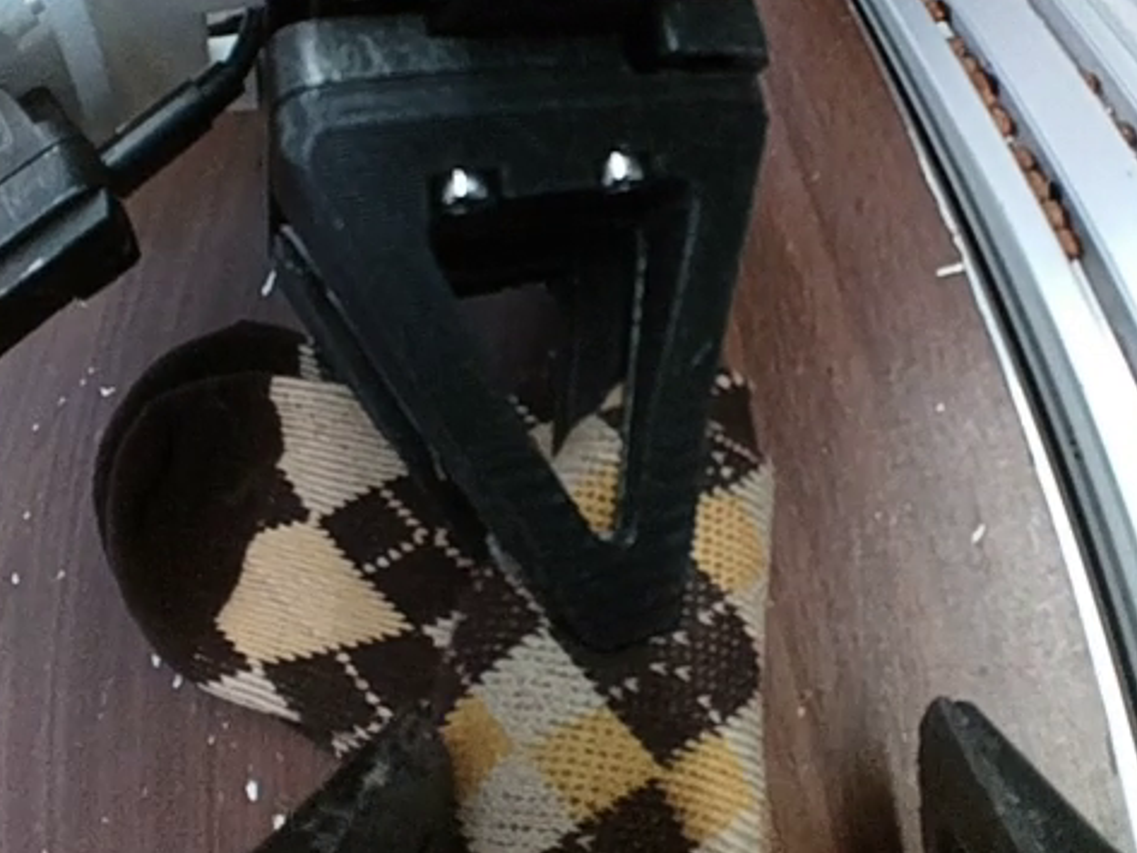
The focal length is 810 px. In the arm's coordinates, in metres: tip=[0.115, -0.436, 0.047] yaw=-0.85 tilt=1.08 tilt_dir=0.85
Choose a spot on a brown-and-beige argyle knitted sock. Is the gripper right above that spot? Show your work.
Brown-and-beige argyle knitted sock: pixel (316, 585)
Where the gripper would land: (685, 745)
Error right in the image ≈ -0.081 m
Error up in the image ≈ 0.032 m
Image right, in the arm's axes = (cos(yaw), sin(yaw)) = (cos(-0.85), sin(-0.85)) = (0.660, -0.751)
Image up, in the arm's axes = (-sin(yaw), cos(yaw)) = (0.751, 0.660)
Move = error right × image right + error up × image up = -0.081 × (0.660, -0.751) + 0.032 × (0.751, 0.660) = (-0.029, 0.082) m
Target = tip + move = (0.115, -0.436) + (-0.029, 0.082) = (0.086, -0.354) m
Length of the move = √((-0.029)² + 0.082²) = 0.087 m
Lined up (within 0.02 m)? 0.087 ≥ 0.02, so no
